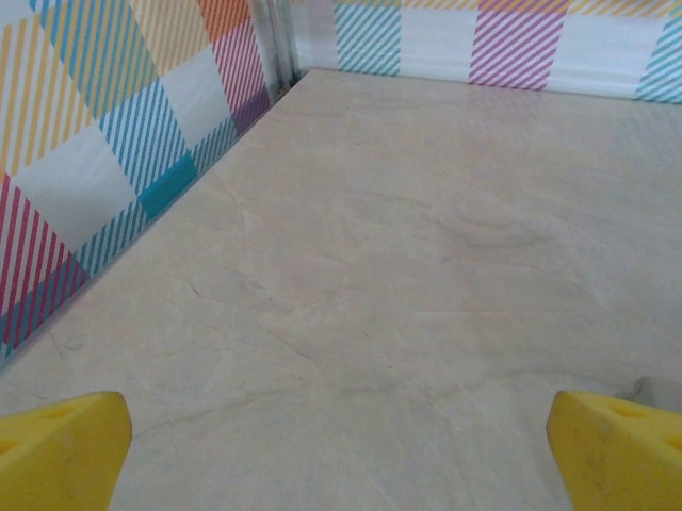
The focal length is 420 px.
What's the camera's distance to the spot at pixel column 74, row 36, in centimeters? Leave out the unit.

33.7

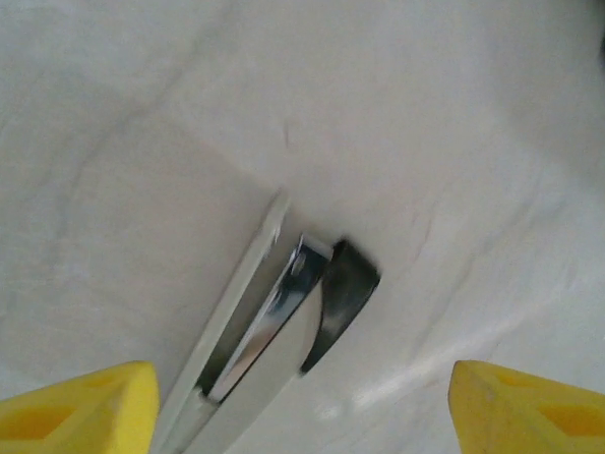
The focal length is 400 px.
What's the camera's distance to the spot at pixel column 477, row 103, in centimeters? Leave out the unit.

19.8

